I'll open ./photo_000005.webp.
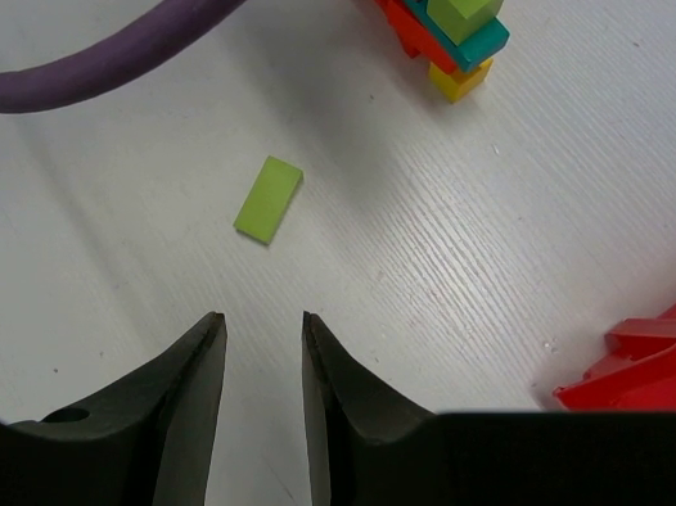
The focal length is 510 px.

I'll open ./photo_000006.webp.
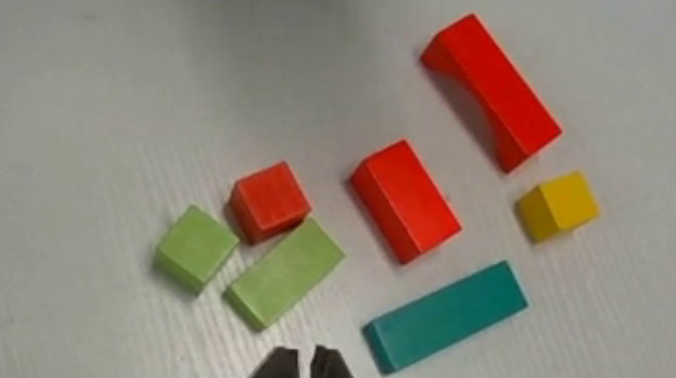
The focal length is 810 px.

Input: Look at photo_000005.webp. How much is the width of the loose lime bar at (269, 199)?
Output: I'd say 27 millimeters.
